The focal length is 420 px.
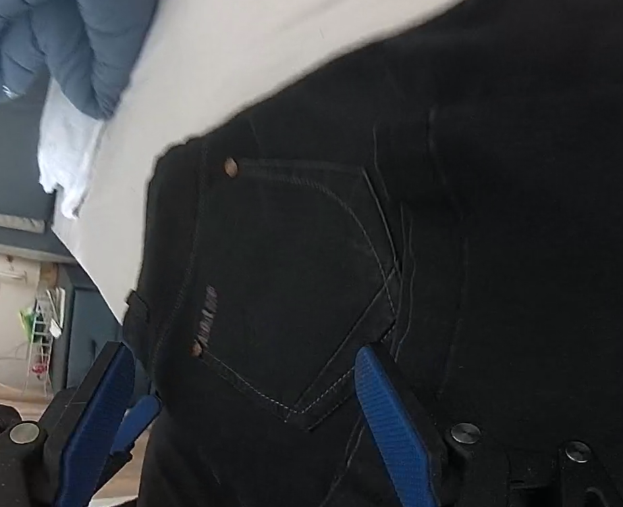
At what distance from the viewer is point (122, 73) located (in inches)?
30.61

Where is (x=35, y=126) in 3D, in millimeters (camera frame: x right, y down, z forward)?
(-1059, -506, 1305)

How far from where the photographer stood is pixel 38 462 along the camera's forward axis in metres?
0.062

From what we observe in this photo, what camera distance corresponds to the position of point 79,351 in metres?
1.436

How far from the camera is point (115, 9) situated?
0.639m

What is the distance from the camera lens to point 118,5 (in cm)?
63.4

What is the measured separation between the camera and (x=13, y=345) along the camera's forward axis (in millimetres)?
1540

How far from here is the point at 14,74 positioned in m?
0.822

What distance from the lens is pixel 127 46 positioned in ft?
2.361

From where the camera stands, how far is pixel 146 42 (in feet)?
2.373
